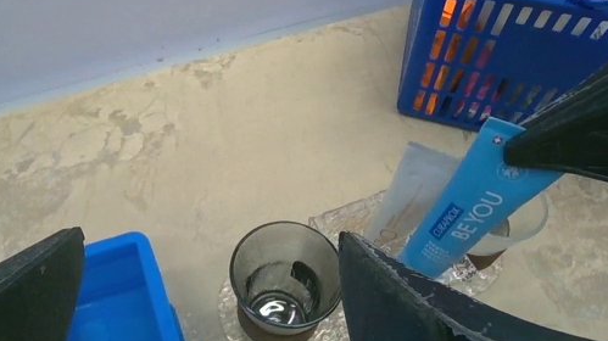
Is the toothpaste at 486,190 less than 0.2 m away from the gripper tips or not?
Yes
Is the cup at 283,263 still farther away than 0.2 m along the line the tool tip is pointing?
No
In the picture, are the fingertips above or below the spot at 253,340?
Above
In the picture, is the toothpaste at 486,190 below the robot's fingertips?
No
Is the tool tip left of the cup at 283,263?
Yes
